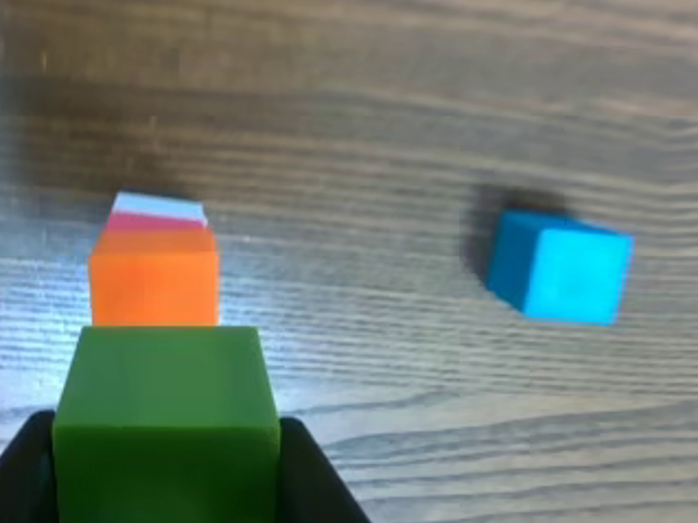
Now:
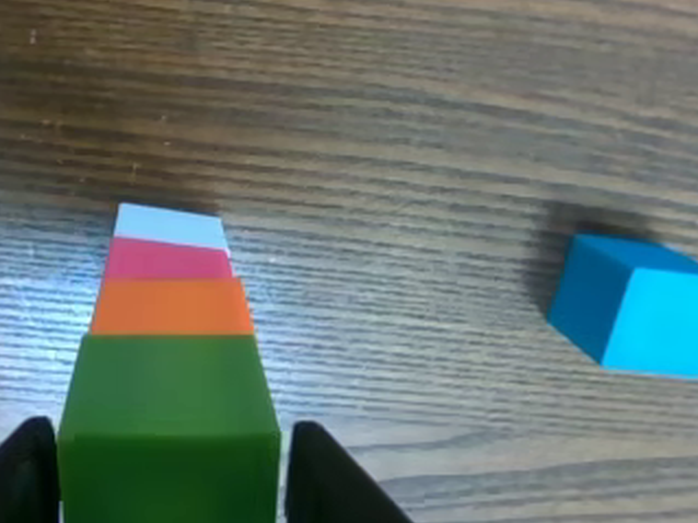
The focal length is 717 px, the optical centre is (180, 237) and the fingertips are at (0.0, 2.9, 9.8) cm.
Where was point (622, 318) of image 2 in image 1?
[535, 274]
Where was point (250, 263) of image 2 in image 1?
[228, 243]
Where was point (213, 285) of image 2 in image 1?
[194, 257]
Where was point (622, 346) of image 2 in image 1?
[538, 297]
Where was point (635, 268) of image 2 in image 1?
[543, 230]
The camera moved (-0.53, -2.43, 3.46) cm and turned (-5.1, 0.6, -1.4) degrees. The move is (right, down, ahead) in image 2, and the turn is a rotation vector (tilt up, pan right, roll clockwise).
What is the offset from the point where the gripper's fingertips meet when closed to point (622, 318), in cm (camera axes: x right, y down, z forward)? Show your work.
Same point in image 1: (535, 274)
Lens distortion: small
Corrected for the turn = (535, 274) rotated by (5.1, -0.6, 1.4) degrees = (525, 219)
Parallax in y = 219 − 318 = -99 px
Pixels from centre = 219 − 237 = -18 px
Depth = (focal length × move down − pixels from centre × move ahead) ÷ parallax = (717 × (-2.43) − (-18) × 3.46) ÷ (-99) = (-1742.31 − (-62.28)) ÷ (-99) = -1680.03 ÷ (-99) = 17.0 cm
Right of the camera = (x − centre x) × depth ÷ focal length = (622 − 180) × 17.0 ÷ 717 = 10.5 cm
Down from the camera = (y − centre y) × depth ÷ focal length = (318 − 237) × 17.0 ÷ 717 = 1.9 cm
Offset = (right, down, depth) − fingertips = (10.5, 1.9, 17.0) − (0.0, 2.9, 9.8) = (10.5, -1.0, 7.2) cm
Would the fingertips close on that exact spot? no
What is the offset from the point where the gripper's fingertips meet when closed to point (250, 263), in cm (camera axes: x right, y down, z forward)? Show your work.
Same point in image 1: (228, 243)
Lens distortion: small
Corrected for the turn = (228, 243) rotated by (5.1, -0.6, 1.4) degrees = (221, 180)
Parallax in y = 180 − 263 = -83 px
Pixels from centre = 180 − 237 = -57 px
Depth = (focal length × move down − pixels from centre × move ahead) ÷ parallax = (717 × (-2.43) − (-57) × 3.46) ÷ (-83) = (-1742.31 − (-197.22)) ÷ (-83) = -1545.09 ÷ (-83) = 18.6 cm
Right of the camera = (x − centre x) × depth ÷ focal length = (250 − 180) × 18.6 ÷ 717 = 1.8 cm
Down from the camera = (y − centre y) × depth ÷ focal length = (263 − 237) × 18.6 ÷ 717 = 0.7 cm
Offset = (right, down, depth) − fingertips = (1.8, 0.7, 18.6) − (0.0, 2.9, 9.8) = (1.8, -2.2, 8.8) cm
Would the fingertips close on that exact spot? no
